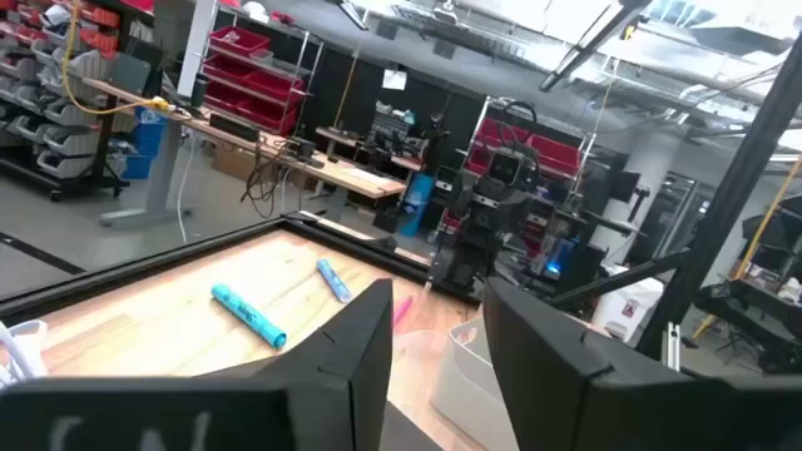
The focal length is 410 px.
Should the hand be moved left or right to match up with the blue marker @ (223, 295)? Left.
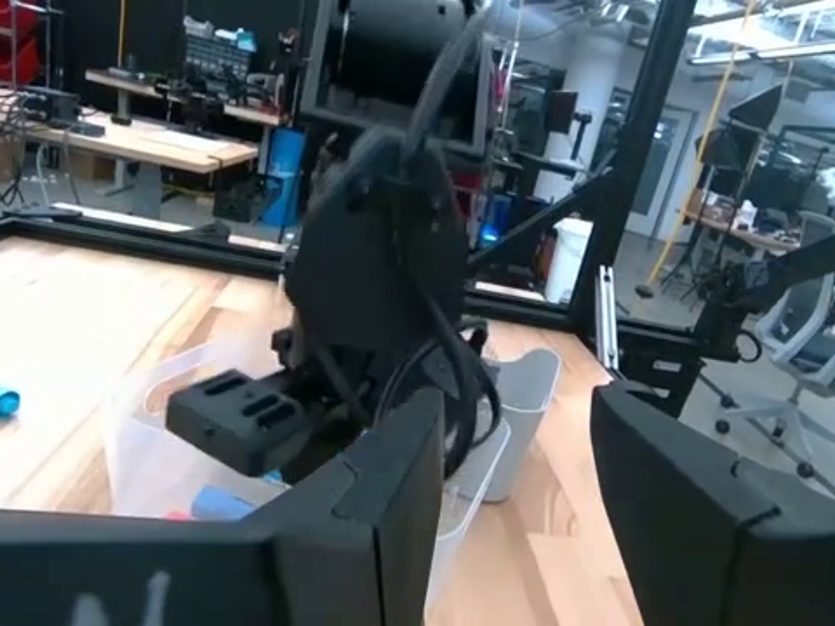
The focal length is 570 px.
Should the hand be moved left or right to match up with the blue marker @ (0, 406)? Left.
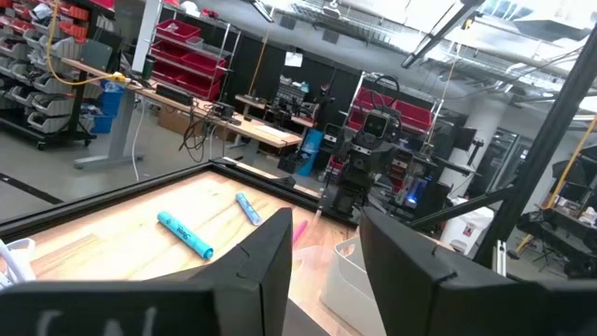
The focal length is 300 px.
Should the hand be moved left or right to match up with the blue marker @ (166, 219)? Left.
